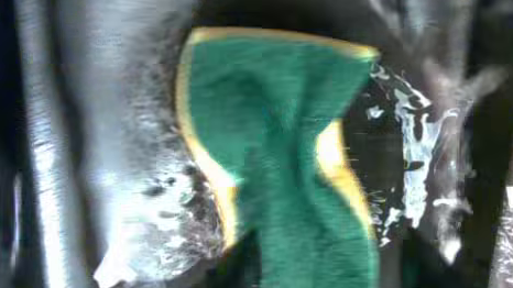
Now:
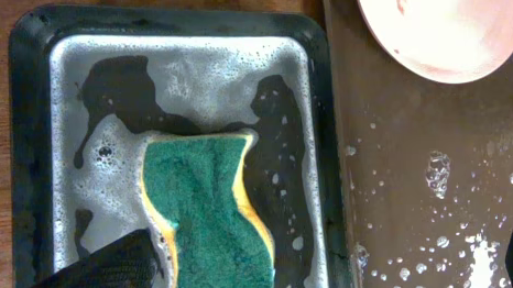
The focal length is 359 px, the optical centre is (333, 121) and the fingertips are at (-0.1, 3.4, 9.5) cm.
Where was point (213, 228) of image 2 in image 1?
[291, 196]
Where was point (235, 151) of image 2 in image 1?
[342, 82]
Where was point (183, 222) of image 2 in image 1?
[250, 182]
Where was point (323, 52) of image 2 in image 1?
out of view
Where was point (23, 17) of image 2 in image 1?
out of view
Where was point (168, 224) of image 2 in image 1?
[228, 178]
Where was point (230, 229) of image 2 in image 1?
[311, 199]
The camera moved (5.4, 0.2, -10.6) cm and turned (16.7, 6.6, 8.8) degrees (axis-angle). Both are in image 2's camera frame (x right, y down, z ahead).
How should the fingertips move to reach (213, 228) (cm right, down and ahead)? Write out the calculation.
Match in image 1: (291, 196)
Lens distortion: small
With the camera's turn undone = (291, 196) rotated by (-16.7, -6.6, -8.8) degrees = (263, 329)
Disparity in y = 329 - 228 = 101 px
Pixels from centre = 329 - 121 = 208 px
Depth = (focal length * move down - pixels from centre * move ahead) / disparity = (359 * 0.2 - 208 * (-10.6)) / 101 = (71.8 - (-2204.8)) / 101 = 2276.6 / 101 = 22.5 cm
Right of the camera = (x - centre x) * depth / focal length = (213 - 333) * 22.5 / 359 = -7.5 cm
Down from the camera = (y - centre y) * depth / focal length = (228 - 121) * 22.5 / 359 = 6.7 cm
From the fingertips = (right, down, depth) - fingertips = (-7.5, 6.7, 22.5) - (-0.1, 3.4, 9.5) = (-7.4, 3.3, 13.0) cm
Between the fingers? no
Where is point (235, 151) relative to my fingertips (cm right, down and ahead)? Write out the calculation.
Match in image 1: (342, 82)
Lens distortion: small
With the camera's turn undone = (342, 82) rotated by (-16.7, -6.6, -8.8) degrees = (302, 190)
Disparity in x = 302 - 235 = 67 px
Pixels from centre = 302 - 333 = -31 px
Depth = (focal length * move right - pixels from centre * move ahead) / disparity = (359 * 5.4 - (-31) * (-10.6)) / 67 = (1938.6 - 328.6) / 67 = 1610 / 67 = 24.0 cm
Right of the camera = (x - centre x) * depth / focal length = (235 - 333) * 24.0 / 359 = -6.6 cm
Down from the camera = (y - centre y) * depth / focal length = (151 - 121) * 24.0 / 359 = 2.0 cm
From the fingertips = (right, down, depth) - fingertips = (-6.6, 2.0, 24.0) - (-0.1, 3.4, 9.5) = (-6.5, -1.4, 14.5) cm
Between the fingers? no
